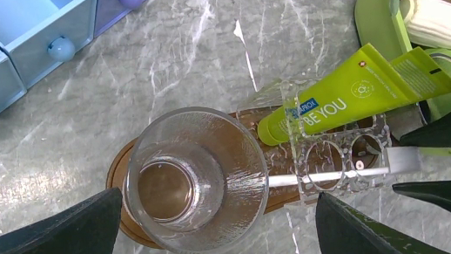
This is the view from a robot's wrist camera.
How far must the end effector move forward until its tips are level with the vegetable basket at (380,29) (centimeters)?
In the pointing direction, the distance still to close between the jaws and the vegetable basket at (380,29) is 28.5 cm.

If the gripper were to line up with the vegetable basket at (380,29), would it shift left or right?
Relative to the gripper, the vegetable basket at (380,29) is on the right.

